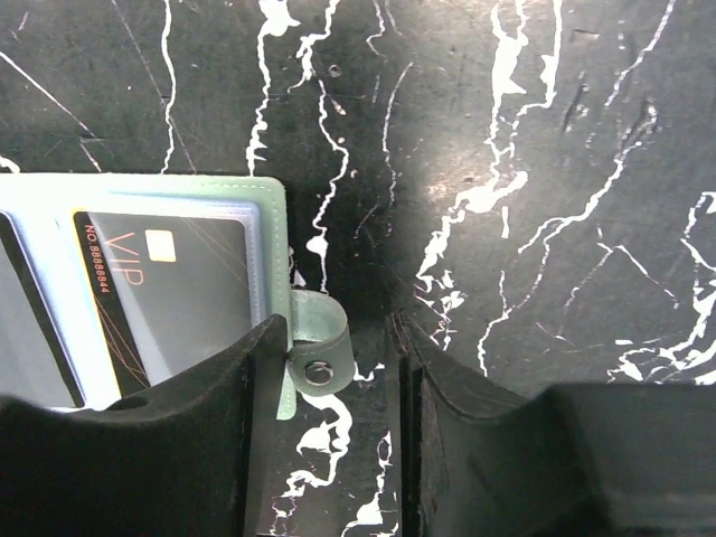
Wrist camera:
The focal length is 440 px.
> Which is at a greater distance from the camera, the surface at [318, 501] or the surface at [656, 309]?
the surface at [318, 501]
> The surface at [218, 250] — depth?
142 mm
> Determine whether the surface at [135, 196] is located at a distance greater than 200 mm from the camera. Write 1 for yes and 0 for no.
0
